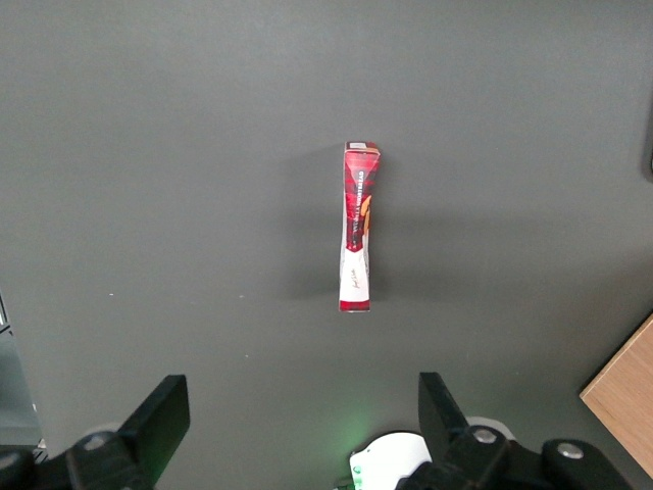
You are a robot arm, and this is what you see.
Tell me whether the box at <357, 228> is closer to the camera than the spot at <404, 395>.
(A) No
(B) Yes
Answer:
B
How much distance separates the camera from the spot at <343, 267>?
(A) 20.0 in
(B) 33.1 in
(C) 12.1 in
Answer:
A
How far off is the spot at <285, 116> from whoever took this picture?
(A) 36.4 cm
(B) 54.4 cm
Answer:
B
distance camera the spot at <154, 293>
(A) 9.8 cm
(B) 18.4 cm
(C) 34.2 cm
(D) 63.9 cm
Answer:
D
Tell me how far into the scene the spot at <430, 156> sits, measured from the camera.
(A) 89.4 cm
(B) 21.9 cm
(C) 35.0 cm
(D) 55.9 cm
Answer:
D
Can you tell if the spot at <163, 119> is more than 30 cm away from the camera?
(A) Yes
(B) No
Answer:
A
